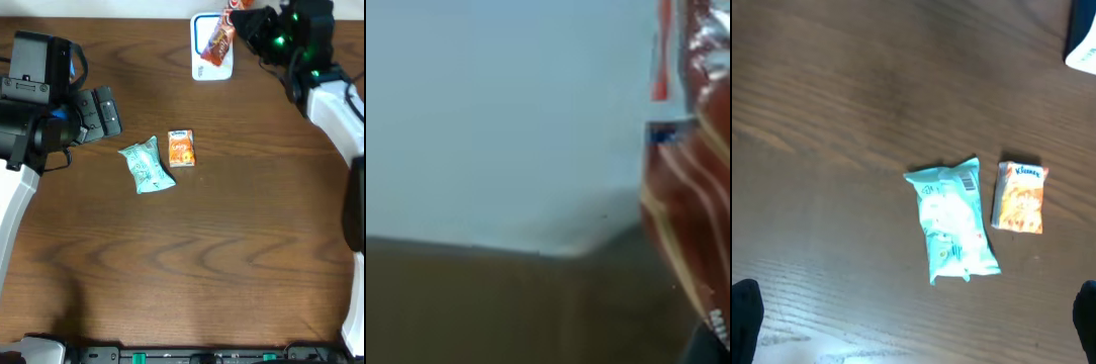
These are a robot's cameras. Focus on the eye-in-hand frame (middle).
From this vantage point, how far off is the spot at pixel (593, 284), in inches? 34in
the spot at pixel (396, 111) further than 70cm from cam No
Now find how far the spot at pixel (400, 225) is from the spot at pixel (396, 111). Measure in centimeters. 38cm
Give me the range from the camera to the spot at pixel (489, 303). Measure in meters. 0.91m
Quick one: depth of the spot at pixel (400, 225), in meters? 0.85m
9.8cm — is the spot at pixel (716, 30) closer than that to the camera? Yes
